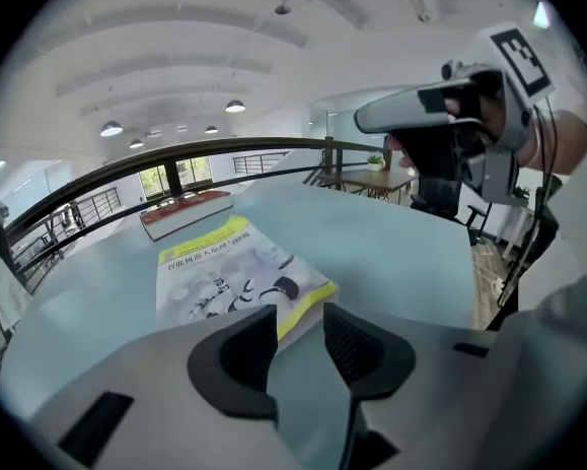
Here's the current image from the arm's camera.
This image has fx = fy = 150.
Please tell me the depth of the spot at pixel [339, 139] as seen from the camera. 4607 millimetres
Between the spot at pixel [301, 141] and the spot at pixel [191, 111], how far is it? 6302 millimetres
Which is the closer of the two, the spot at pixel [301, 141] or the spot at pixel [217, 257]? the spot at pixel [217, 257]
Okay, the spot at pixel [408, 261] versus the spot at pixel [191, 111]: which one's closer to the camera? the spot at pixel [408, 261]
